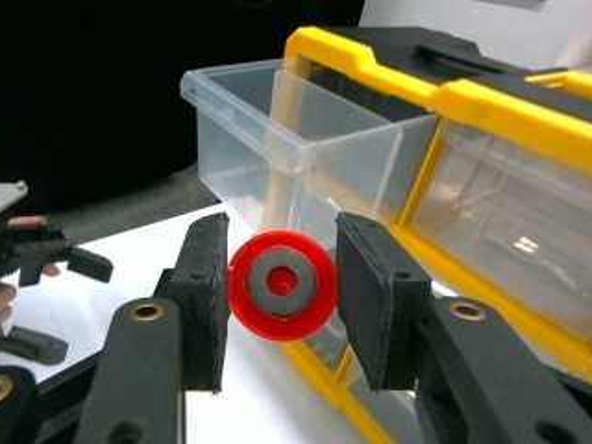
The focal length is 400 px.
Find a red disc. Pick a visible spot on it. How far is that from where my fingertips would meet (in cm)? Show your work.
Where the fingertips would meet: at (280, 245), depth ≈ 11.2 cm
Red disc: at (278, 328), depth ≈ 10.7 cm
Forward = object depth - fingertip depth = 10.7 - 11.2 = -0.5 cm
Right of the fingertips ≈ -0.1 cm
Down from the fingertips ≈ 2.2 cm
Straight-line distance = √(forward² + right² + down²) = √((-0.5)² + (-0.1)² + 2.2²) = 2.3 cm
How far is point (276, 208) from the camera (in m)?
0.225
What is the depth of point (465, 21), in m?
1.269
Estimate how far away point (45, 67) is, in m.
1.192
